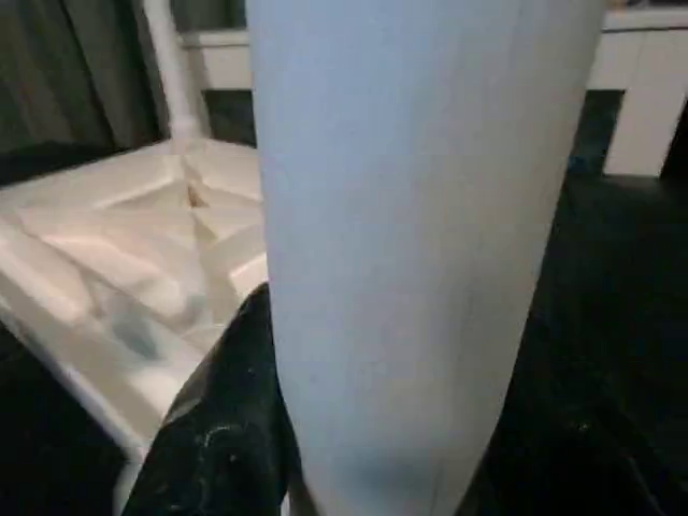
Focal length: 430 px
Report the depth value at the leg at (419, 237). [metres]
Maybe 0.051 m.

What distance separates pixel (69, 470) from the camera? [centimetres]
Looks like 21.5 cm.

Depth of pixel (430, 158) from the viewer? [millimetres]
Maybe 47 mm.

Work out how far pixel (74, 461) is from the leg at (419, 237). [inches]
Best guess: 9.8 in.

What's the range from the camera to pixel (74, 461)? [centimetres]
Its depth is about 21.9 cm.

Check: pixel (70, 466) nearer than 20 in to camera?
yes

